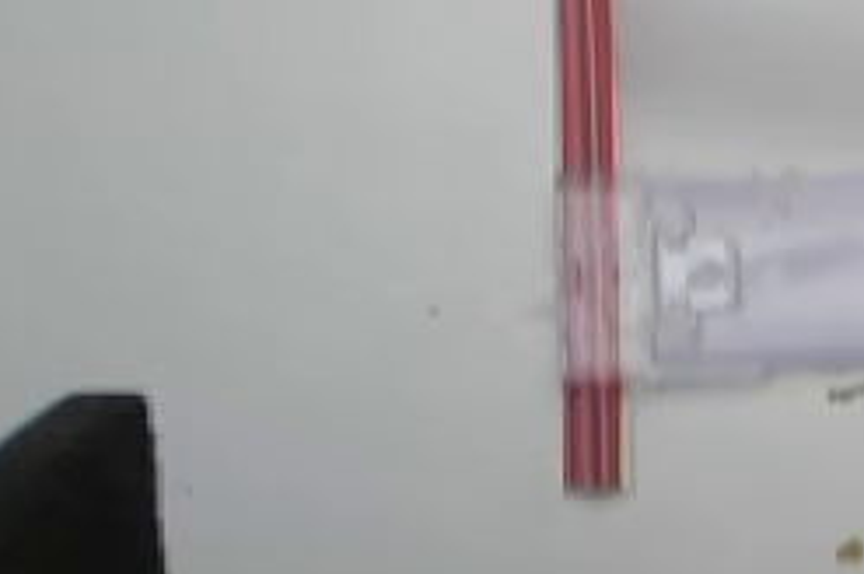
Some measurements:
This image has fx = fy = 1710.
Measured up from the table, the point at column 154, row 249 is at 0 centimeters.
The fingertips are 18 centimeters off the table.
